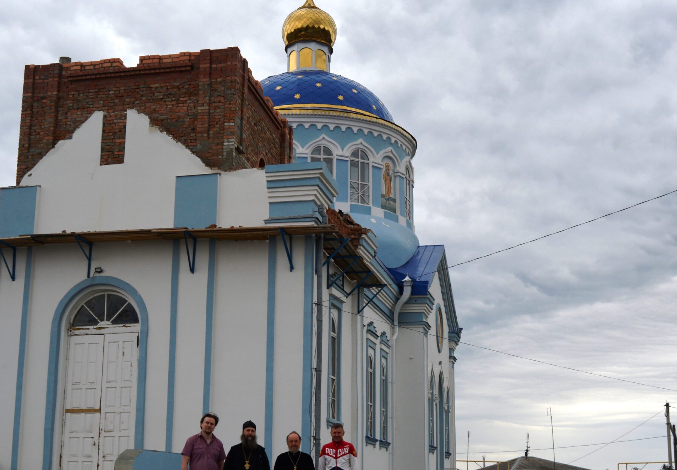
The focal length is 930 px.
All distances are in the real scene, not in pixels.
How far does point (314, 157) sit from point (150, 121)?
730 centimetres

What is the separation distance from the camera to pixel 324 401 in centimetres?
1498

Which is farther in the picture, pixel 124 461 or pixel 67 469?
pixel 67 469

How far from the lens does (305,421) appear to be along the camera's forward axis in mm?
13848

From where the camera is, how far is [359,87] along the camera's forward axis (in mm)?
25013

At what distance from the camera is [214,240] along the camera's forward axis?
49.2 ft

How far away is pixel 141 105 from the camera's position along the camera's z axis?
1641 centimetres

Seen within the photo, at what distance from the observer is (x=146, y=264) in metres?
15.3

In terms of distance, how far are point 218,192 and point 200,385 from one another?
10.2ft

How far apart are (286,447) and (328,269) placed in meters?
3.01

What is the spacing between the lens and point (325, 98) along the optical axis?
78.0 ft

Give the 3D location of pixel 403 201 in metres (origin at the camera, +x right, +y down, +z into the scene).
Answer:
(1.68, -0.86, 24.25)

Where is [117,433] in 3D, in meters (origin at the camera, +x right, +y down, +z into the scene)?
(-3.52, 3.15, 14.77)

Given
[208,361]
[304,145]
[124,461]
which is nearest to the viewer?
[124,461]

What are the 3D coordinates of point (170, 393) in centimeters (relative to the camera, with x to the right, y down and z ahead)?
(-261, 246, 1448)

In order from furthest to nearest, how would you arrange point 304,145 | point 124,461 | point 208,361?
point 304,145 → point 208,361 → point 124,461

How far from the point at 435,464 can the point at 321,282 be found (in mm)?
10084

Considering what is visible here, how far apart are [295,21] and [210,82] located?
10386 millimetres

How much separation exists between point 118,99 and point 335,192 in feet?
14.2

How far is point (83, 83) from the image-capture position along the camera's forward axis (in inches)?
664

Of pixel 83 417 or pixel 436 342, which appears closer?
pixel 83 417

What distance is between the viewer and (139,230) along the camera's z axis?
14.8 metres
